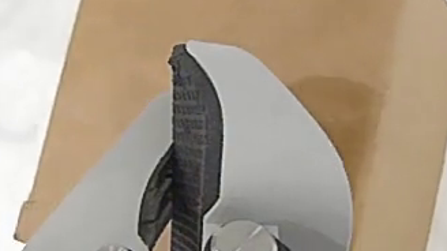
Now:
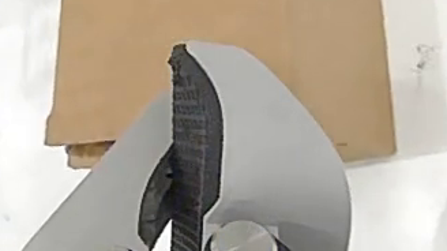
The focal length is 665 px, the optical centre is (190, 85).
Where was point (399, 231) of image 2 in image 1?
out of view
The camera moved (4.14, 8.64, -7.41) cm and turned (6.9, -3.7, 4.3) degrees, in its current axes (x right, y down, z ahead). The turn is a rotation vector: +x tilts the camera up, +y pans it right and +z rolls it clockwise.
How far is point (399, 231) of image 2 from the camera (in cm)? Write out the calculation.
Same point in image 1: out of view, so can't triangulate
Estimated depth ≈ 21.9 cm
